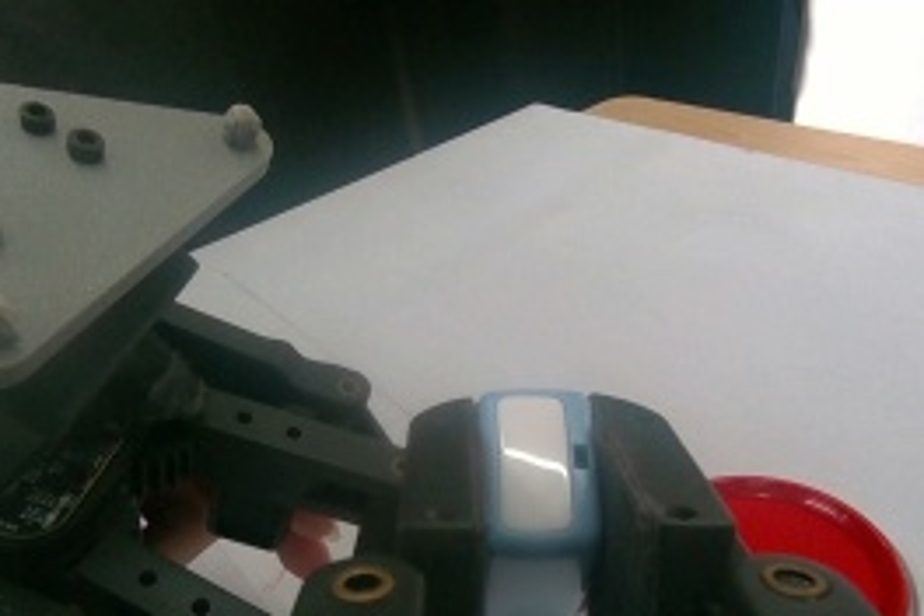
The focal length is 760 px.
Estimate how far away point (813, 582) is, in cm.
7.1
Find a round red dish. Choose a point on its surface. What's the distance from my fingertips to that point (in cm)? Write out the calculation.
Where the fingertips would meet: pixel (524, 463), depth ≈ 11.2 cm
Round red dish: pixel (792, 519), depth ≈ 22.8 cm
Forward = object depth − fingertip depth = 22.8 − 11.2 = 11.6 cm
Right of the fingertips ≈ 9.0 cm
Down from the fingertips ≈ 2.4 cm
Distance = √(forward² + right² + down²) = √(11.6² + 9.0² + 2.4²) = 14.9 cm
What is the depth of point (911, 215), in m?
0.380
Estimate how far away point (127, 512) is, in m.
0.134
